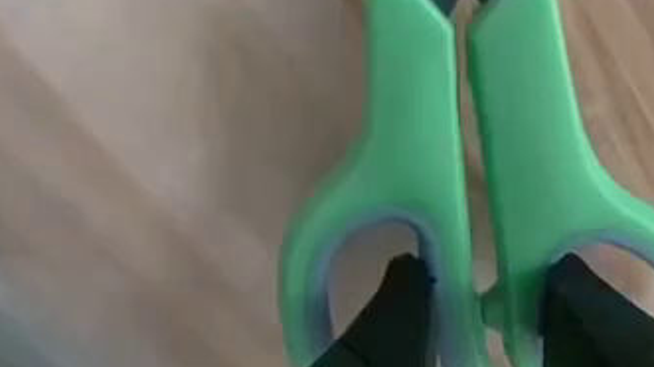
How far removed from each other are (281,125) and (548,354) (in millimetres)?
61

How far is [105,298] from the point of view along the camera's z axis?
5.29 inches

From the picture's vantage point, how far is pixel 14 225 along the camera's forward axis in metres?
0.128

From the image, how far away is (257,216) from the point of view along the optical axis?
0.124 metres

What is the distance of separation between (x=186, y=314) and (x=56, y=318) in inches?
1.02

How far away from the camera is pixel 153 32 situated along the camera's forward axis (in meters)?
0.110

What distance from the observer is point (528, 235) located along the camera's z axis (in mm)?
95

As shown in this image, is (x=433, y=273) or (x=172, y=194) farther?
(x=172, y=194)

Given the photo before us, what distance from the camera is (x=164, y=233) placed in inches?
4.99

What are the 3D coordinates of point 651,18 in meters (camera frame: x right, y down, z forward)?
(0.055, -0.028, 0.101)

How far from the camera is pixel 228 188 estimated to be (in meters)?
0.122

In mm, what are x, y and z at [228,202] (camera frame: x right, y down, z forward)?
(-18, 3, 123)

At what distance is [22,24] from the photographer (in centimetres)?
11.1

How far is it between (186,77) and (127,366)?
65 mm

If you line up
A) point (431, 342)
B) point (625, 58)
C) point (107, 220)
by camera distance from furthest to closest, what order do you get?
point (107, 220)
point (625, 58)
point (431, 342)

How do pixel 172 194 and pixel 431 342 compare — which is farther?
pixel 172 194

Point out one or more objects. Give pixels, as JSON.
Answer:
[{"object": "green-handled scissors", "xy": [473, 156]}]
